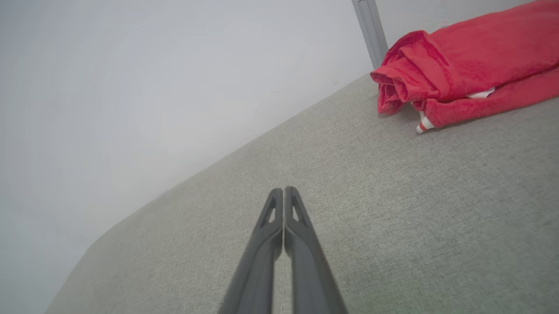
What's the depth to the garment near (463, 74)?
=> approx. 0.201 meters
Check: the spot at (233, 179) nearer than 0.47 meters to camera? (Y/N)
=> Y
